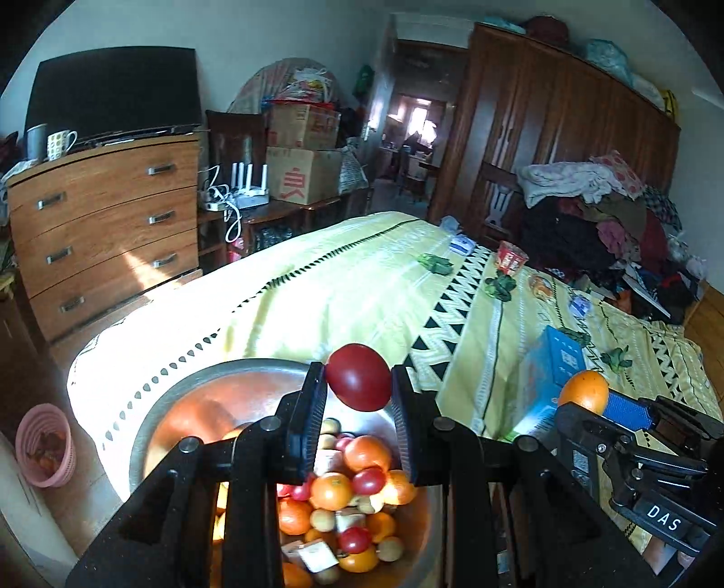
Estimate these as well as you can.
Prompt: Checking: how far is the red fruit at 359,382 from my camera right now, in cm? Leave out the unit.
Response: 10.6

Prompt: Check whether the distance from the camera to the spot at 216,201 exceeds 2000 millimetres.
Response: No.

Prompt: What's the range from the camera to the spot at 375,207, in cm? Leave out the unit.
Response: 338.0

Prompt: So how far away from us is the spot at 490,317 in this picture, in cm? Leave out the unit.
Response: 67.0

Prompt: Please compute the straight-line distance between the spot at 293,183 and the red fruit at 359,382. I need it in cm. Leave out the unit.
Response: 155.4

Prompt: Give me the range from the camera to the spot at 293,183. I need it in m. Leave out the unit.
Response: 1.440

